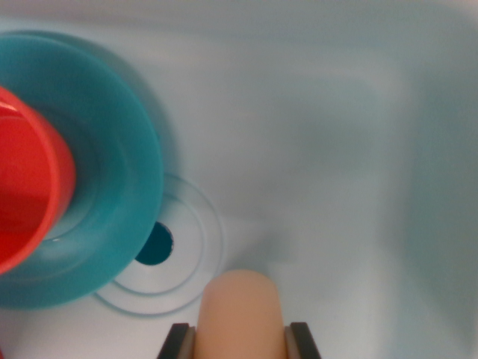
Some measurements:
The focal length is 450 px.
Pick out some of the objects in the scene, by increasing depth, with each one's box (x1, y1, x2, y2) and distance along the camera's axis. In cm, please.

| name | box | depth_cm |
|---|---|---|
| teal bowl | [0, 34, 164, 309] | 16.8 |
| red cup | [0, 87, 76, 274] | 17.1 |

